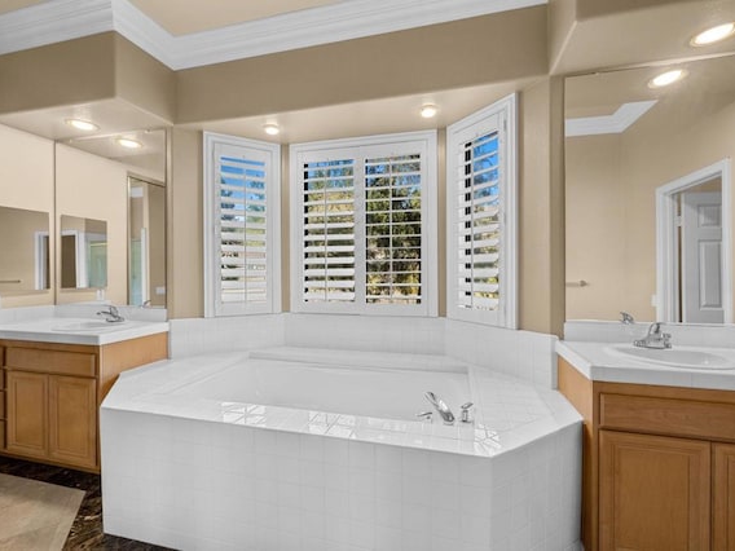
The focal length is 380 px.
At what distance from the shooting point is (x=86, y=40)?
2366 mm

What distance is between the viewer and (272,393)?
8.81 ft

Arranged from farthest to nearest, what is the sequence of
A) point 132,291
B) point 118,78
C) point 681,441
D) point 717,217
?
point 132,291 > point 118,78 > point 717,217 > point 681,441

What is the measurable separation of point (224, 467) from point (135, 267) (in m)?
1.90

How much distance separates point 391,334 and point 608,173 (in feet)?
5.60

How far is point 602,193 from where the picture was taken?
2048 millimetres

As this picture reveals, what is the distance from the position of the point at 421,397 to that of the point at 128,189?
2.63 metres

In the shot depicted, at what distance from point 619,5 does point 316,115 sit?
66.7 inches

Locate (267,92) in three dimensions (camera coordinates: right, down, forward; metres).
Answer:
(-0.66, -1.21, 2.53)

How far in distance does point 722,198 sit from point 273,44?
2.69 m

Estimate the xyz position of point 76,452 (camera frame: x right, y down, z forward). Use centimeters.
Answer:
(-175, 107, 232)

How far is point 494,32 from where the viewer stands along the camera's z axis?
2122 mm

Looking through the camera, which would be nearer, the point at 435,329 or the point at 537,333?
the point at 537,333

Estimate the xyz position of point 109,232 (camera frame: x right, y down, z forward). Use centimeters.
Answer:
(-202, -34, 301)

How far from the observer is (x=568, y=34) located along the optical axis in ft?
5.72

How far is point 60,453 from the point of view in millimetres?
2356

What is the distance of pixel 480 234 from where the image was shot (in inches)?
97.2

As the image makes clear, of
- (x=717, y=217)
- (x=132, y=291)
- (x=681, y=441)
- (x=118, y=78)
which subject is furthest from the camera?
(x=132, y=291)

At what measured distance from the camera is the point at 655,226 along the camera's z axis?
6.50 ft

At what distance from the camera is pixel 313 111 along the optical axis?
2.49 metres

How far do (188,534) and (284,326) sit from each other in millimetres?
1587

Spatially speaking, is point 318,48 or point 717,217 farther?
point 318,48
